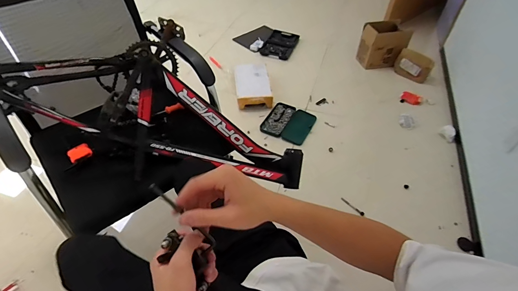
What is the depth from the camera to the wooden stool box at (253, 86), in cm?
183.4
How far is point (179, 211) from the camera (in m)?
0.376
